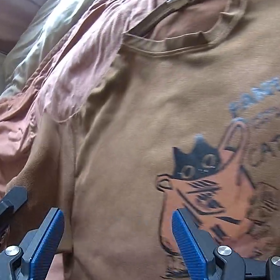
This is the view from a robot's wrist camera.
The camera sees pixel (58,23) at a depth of 56.0cm.
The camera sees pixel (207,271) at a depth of 6.7cm.
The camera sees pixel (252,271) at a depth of 6.6cm.
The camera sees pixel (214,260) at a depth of 7.1cm.
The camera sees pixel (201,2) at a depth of 21.2cm.
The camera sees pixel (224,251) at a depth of 7.6cm.
